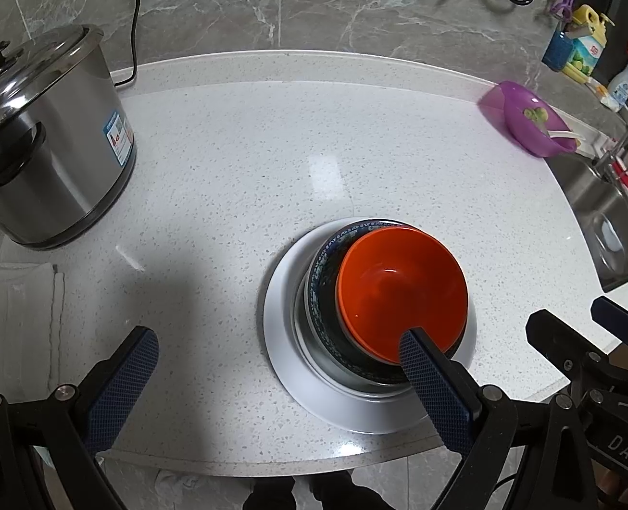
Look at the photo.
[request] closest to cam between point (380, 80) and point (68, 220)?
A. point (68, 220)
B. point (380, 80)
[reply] A. point (68, 220)
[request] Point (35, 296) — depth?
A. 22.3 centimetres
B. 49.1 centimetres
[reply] A. 22.3 centimetres
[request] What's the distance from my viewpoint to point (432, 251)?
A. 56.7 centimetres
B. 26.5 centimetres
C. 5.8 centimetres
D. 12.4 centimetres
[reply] B. 26.5 centimetres
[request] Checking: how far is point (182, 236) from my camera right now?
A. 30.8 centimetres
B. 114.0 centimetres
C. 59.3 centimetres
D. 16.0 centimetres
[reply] A. 30.8 centimetres
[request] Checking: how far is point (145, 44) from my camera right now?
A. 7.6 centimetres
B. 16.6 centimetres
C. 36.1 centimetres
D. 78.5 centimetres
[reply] C. 36.1 centimetres
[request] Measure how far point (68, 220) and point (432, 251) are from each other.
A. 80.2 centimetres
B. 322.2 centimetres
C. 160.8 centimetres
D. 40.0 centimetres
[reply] D. 40.0 centimetres
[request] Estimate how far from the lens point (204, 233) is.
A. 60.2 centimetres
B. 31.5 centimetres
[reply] B. 31.5 centimetres
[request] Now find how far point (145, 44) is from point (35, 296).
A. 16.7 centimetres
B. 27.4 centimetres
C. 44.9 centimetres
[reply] C. 44.9 centimetres
